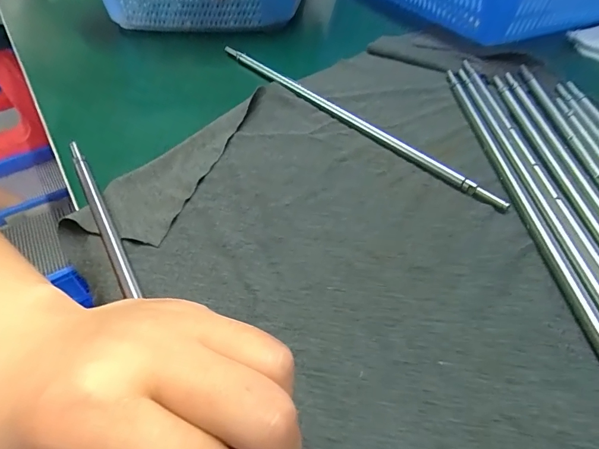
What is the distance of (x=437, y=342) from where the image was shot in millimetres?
163

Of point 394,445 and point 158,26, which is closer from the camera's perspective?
point 394,445

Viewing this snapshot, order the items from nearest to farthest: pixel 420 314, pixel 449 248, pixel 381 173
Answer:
pixel 420 314
pixel 449 248
pixel 381 173

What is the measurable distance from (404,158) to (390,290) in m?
0.10

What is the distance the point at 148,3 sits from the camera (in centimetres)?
37.2

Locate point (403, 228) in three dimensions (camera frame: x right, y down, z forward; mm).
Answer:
(55, 2, 208)

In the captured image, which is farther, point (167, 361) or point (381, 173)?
point (381, 173)

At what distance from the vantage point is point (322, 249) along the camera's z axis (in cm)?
20.1

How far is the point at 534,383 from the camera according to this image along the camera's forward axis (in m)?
0.15

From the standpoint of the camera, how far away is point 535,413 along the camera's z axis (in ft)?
0.47

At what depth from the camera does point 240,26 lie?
0.39 m

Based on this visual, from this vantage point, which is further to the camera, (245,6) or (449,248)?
(245,6)

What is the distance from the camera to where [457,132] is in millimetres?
269

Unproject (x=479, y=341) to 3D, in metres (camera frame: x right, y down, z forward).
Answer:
(0.075, 0.049, 0.162)

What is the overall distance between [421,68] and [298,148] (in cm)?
15.1

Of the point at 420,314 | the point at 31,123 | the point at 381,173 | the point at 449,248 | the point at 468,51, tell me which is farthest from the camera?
the point at 31,123

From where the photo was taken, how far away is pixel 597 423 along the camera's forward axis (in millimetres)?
139

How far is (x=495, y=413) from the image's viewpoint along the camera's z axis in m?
0.14

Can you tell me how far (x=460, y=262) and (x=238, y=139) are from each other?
163mm

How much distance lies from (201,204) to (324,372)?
11.9 centimetres

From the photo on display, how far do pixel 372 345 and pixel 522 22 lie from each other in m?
0.34

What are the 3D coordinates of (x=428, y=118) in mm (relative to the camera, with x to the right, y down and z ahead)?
(95, -78, 287)

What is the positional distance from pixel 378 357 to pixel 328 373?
0.02 meters
